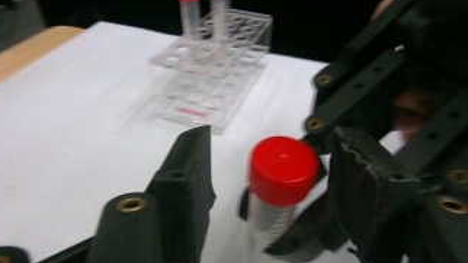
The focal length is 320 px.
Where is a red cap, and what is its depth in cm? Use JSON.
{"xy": [284, 166], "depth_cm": 9.6}
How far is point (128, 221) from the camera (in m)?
0.066
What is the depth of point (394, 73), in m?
0.133
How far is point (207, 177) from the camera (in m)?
0.098
